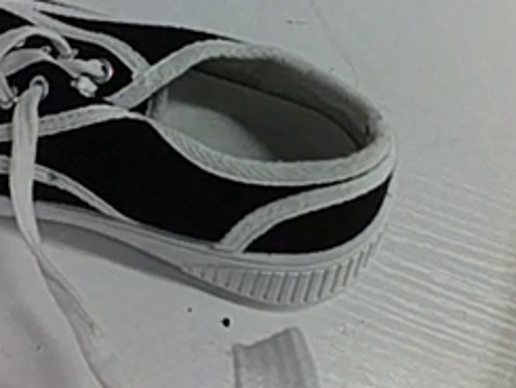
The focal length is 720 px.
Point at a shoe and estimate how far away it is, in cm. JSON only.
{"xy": [209, 152], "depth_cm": 20.8}
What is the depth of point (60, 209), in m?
0.227
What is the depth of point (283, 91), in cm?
24.8
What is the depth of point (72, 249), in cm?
25.9
